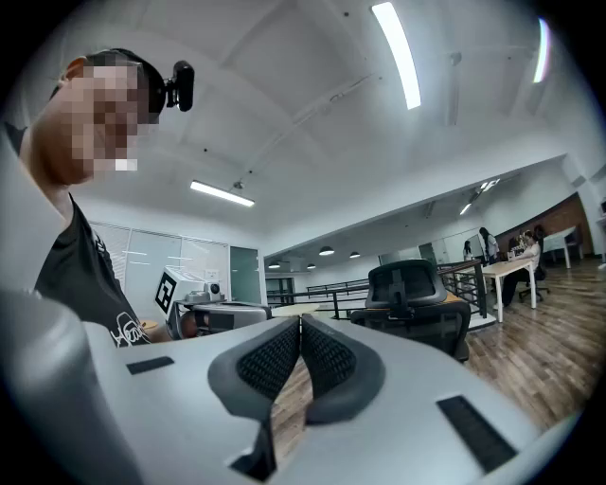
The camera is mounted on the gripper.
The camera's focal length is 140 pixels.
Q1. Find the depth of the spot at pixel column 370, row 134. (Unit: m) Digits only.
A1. 2.354

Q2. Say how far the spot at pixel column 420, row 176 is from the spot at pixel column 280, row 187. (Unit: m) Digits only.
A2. 3.172

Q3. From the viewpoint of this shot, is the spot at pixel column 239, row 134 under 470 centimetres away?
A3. yes

